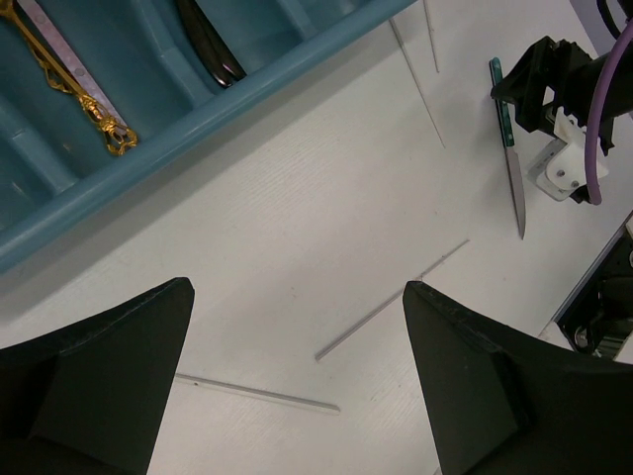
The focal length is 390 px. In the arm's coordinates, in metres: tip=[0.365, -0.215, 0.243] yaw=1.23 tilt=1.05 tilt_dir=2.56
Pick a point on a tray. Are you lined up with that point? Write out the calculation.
Tray: at (198, 119)
Spot straight below the gripper: (213, 288)
Offset right in the image ≈ -0.028 m
Offset up in the image ≈ 0.116 m
Image right, in the arm's axes = (cos(yaw), sin(yaw)) = (cos(1.23), sin(1.23)) = (0.334, 0.942)
Image up, in the arm's axes = (-sin(yaw), cos(yaw)) = (-0.942, 0.334)
Move = offset right * image right + offset up * image up = -0.028 * (0.334, 0.942) + 0.116 * (-0.942, 0.334) = (-0.119, 0.012) m
Target = tip + move = (0.365, -0.215) + (-0.119, 0.012) = (0.246, -0.203) m
Length of the move = sqrt((-0.119)^2 + 0.012^2) = 0.120 m
Lined up (within 0.02 m)? 0.120 >= 0.02, so no
